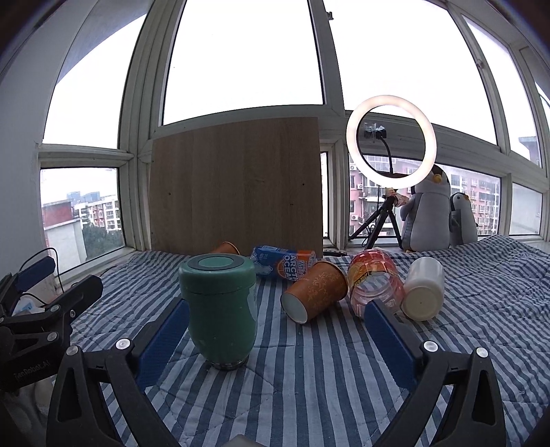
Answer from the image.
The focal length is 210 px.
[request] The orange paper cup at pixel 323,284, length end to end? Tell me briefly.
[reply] About 10.1cm, I think.
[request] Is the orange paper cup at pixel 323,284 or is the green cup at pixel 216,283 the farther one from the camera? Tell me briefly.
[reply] The orange paper cup is more distant.
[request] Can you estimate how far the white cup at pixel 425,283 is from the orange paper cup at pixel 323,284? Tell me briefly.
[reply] My estimate is 14.8cm.
